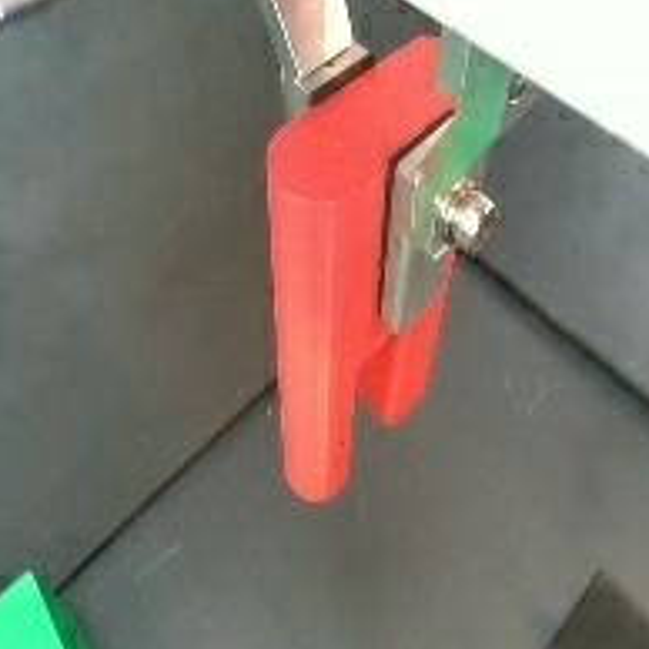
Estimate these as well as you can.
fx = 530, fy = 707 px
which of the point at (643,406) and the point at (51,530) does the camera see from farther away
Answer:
the point at (643,406)
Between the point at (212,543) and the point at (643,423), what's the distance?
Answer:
~0.287 meters
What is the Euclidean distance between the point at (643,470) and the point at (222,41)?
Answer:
~0.338 meters
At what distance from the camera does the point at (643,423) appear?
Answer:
~0.341 meters
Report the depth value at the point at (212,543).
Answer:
~0.311 meters
